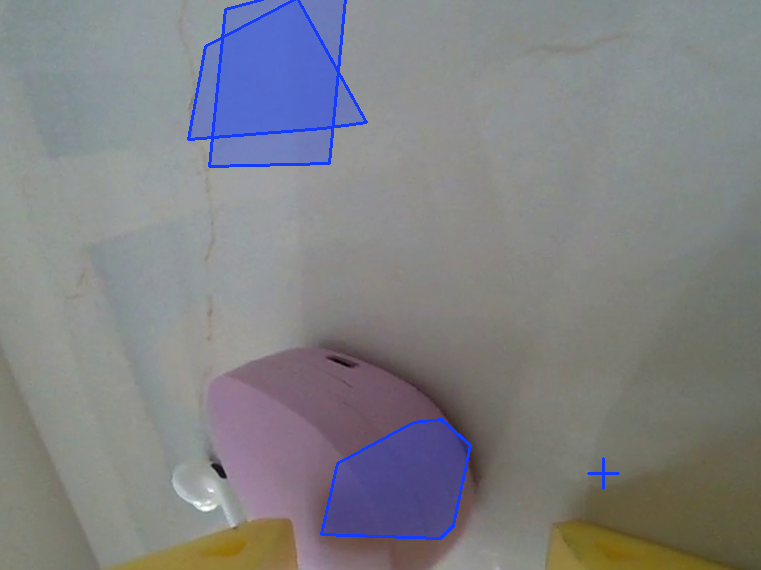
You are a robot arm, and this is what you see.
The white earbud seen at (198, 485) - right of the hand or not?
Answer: no
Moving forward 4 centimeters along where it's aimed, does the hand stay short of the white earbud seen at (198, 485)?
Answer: yes
